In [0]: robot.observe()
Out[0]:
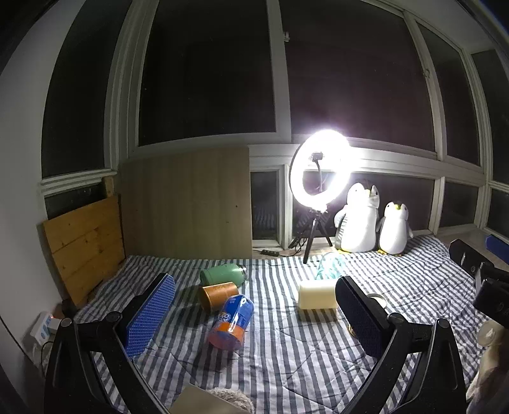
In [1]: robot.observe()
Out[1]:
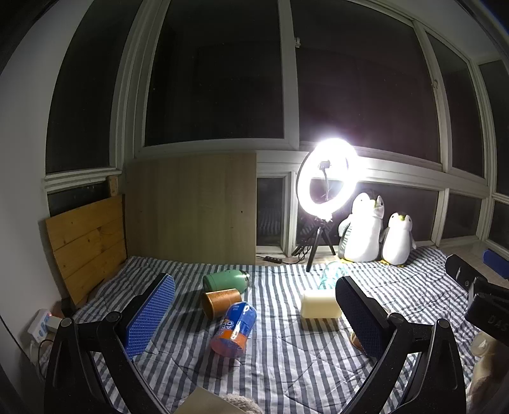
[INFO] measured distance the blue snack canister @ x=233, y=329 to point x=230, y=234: 399 millimetres
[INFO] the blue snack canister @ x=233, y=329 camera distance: 328 millimetres
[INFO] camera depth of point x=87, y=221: 486 millimetres
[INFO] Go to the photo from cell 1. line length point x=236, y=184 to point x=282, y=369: 578 millimetres
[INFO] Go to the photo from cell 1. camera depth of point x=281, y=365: 298 millimetres
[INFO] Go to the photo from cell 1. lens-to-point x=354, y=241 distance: 703 millimetres
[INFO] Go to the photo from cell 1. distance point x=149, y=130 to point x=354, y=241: 984 millimetres
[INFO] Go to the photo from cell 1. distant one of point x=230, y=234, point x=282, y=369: point x=230, y=234
